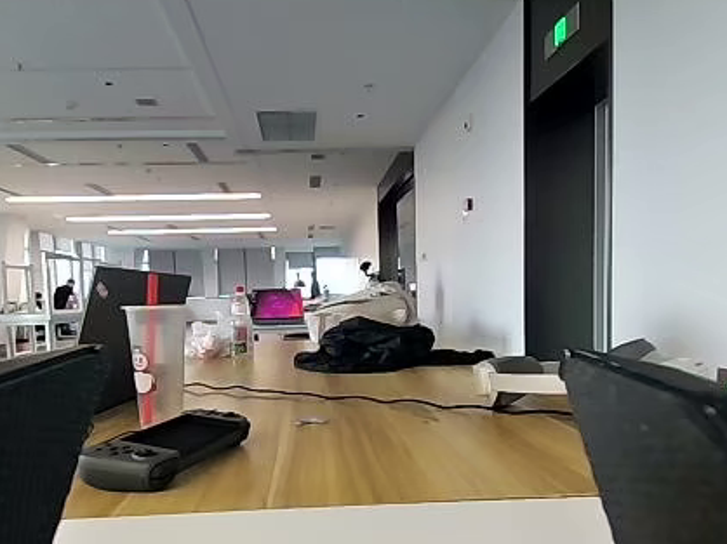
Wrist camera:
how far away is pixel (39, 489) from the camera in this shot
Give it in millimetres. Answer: 69 millimetres
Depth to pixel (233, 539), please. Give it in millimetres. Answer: 367 millimetres
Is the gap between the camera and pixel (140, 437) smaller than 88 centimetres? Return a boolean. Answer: true
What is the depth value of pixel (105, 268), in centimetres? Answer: 71.9 centimetres
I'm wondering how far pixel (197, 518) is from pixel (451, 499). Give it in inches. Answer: 8.5 inches
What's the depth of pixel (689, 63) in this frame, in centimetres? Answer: 179.6 centimetres
